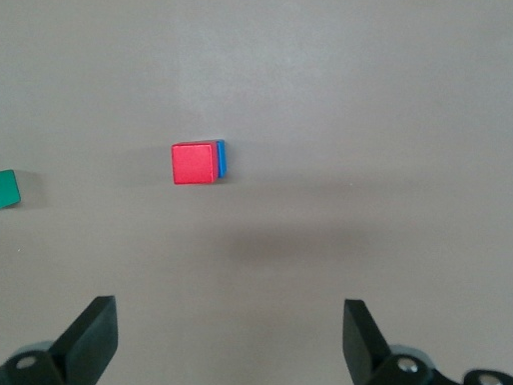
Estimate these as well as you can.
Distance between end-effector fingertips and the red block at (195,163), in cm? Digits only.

32.1

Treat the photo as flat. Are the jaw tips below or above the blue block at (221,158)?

below

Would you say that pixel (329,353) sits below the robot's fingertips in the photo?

yes

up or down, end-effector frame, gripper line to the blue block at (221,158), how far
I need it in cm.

up: 2.8

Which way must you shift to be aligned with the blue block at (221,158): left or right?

left

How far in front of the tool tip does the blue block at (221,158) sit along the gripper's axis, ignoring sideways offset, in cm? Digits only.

36.8

